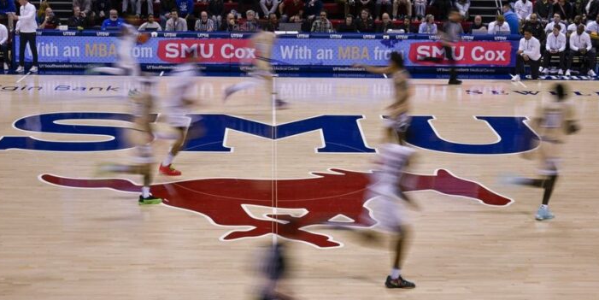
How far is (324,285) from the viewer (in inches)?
413

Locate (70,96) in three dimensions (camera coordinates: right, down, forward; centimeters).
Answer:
(-544, -128, 2171)

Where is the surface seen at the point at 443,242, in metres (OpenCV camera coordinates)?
(1.90, 1.22, 12.09)

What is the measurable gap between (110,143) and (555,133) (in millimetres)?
8569

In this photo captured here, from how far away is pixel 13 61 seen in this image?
2542 cm

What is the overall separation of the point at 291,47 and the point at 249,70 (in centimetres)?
149

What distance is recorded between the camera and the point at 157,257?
11.3 meters

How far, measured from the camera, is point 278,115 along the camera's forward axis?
19980 millimetres

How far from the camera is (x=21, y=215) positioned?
42.4ft

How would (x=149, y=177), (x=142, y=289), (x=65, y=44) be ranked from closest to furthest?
(x=142, y=289)
(x=149, y=177)
(x=65, y=44)

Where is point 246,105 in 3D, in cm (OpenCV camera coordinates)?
(-122, -103, 2109)

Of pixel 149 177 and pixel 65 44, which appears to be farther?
pixel 65 44

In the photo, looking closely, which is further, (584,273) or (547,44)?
(547,44)

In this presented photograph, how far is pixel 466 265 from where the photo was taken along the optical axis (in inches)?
442

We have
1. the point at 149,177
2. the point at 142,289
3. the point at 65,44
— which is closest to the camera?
the point at 142,289

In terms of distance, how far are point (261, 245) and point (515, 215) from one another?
12.9 feet

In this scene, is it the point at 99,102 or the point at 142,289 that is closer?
the point at 142,289

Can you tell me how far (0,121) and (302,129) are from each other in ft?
20.4

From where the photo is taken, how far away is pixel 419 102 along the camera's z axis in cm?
2153

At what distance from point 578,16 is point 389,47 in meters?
5.82

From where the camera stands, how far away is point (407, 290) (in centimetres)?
1040

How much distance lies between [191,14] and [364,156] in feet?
43.3

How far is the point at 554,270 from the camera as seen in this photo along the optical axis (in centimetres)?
1111
